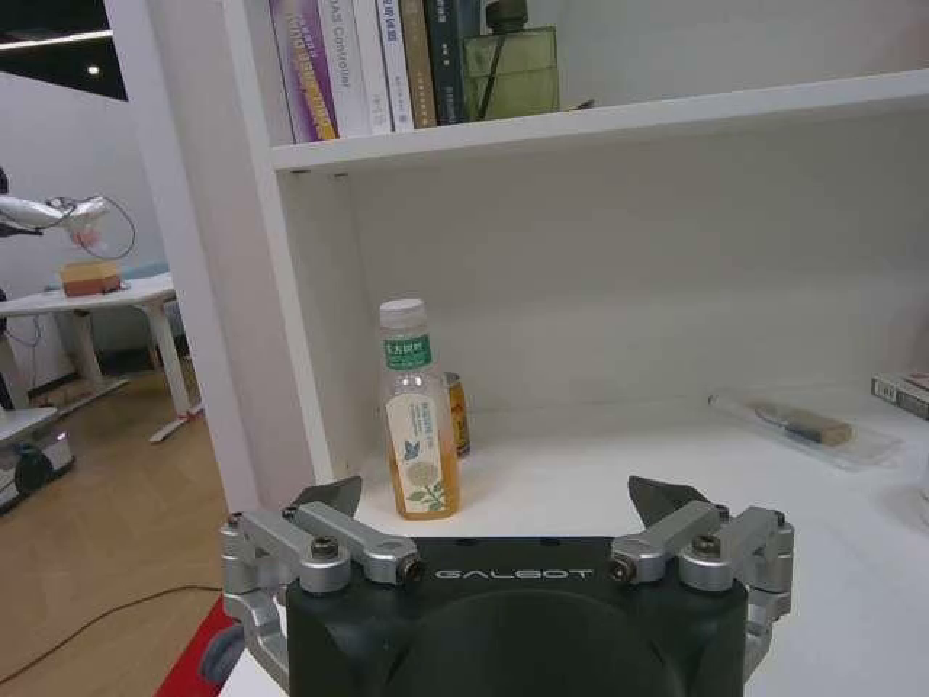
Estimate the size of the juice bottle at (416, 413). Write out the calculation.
True size ~ 20.4 cm
Edges: (402, 299), (430, 518)
Apparent size = sqrt((430 - 402)**2 + (518 - 299)**2) = 221 px
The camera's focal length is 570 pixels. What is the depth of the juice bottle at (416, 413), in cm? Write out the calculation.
Depth = focal length * true size / apparent size = 570 * 20.4 / 221 = 52.6 cm
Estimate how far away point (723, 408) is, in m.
0.690
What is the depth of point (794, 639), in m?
0.360
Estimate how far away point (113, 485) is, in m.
2.382
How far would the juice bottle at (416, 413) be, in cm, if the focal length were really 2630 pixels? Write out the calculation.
Depth = focal length * true size / apparent size = 2630 * 20.4 / 221 = 242.8 cm
